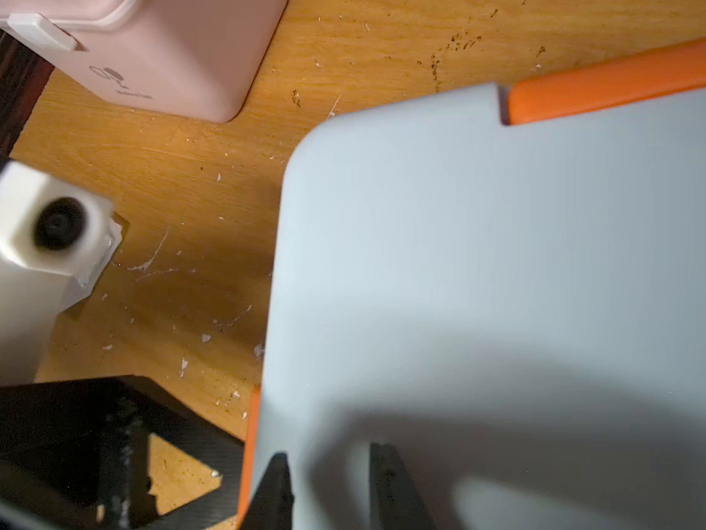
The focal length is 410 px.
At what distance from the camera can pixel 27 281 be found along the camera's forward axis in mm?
123

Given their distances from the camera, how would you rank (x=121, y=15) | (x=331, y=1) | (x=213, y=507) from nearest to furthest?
(x=213, y=507), (x=121, y=15), (x=331, y=1)

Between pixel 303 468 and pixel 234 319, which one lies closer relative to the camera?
pixel 303 468

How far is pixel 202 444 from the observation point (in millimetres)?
154

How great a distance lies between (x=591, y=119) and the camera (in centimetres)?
10.2

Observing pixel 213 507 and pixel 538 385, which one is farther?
pixel 213 507

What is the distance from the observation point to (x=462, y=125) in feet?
0.367

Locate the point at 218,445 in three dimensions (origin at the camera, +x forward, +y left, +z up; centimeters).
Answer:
(15.3, 5.0, -6.2)

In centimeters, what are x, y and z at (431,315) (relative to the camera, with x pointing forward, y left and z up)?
(10.4, -1.9, -1.1)

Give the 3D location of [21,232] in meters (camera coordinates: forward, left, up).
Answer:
(0.115, 0.099, 0.009)

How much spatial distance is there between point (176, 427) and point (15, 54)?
64.9 centimetres

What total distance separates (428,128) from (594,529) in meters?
0.091

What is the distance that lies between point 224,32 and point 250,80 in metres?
0.044

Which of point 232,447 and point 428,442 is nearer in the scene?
point 428,442

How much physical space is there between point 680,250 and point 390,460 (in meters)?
0.073

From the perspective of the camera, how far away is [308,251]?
0.118 m

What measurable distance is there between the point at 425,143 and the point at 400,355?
5.3 cm

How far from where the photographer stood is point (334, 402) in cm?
10.6

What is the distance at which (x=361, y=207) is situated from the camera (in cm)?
11.6

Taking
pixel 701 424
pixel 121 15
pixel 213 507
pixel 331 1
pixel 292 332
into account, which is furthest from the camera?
pixel 331 1

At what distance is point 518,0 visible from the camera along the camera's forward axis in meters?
0.287

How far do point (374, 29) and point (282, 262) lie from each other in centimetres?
27.4

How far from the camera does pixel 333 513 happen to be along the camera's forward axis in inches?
3.94
